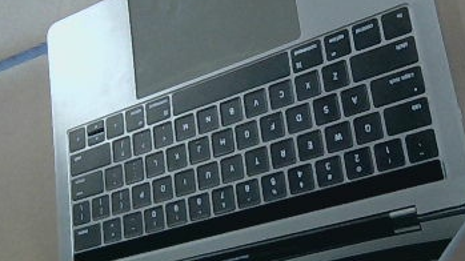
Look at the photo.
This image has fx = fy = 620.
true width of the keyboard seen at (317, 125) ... 0.10 metres
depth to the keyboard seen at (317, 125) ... 0.37 metres
